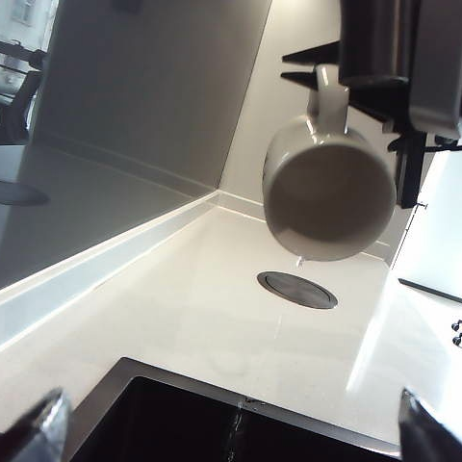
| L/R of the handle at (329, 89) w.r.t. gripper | right |
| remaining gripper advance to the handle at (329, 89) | 22cm |
